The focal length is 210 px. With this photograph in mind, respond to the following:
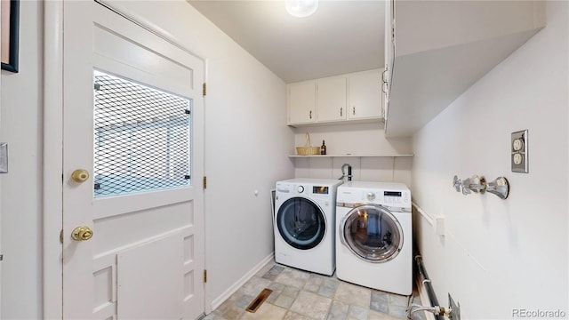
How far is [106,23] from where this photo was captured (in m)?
1.09

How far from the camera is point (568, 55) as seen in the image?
44 centimetres

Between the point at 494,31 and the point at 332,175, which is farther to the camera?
the point at 332,175

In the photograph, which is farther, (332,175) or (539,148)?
(332,175)

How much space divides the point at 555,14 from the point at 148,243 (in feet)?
5.99

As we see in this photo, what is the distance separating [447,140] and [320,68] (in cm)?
170

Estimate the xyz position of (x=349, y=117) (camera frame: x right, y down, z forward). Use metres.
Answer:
(0.84, -0.54, 2.72)

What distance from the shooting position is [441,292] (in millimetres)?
1367

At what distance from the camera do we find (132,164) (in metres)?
1.22

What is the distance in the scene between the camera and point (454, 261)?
1125 mm

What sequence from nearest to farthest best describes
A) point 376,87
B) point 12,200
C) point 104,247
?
point 12,200, point 104,247, point 376,87

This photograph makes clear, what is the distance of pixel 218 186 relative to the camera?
1.79 meters

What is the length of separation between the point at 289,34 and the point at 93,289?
2.17m

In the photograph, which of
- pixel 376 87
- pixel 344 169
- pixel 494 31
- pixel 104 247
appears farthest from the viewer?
pixel 344 169

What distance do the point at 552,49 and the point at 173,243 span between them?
6.02ft

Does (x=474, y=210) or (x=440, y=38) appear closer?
(x=440, y=38)

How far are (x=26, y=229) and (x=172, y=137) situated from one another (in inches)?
30.8

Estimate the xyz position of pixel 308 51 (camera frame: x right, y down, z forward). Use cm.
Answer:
(25, -110, 215)

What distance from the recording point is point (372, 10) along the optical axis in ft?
5.12

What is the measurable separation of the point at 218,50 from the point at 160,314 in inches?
77.9

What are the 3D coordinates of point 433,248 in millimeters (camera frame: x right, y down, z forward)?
(1093, 649, 1562)

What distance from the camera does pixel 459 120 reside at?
1075 mm

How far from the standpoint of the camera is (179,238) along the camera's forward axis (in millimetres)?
1466
